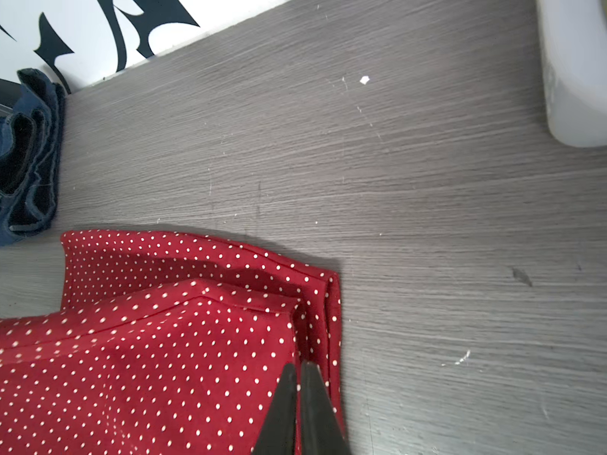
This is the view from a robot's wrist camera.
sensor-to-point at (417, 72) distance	204 mm
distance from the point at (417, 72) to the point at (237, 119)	177 mm
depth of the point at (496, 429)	152 mm
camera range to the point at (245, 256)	229 mm
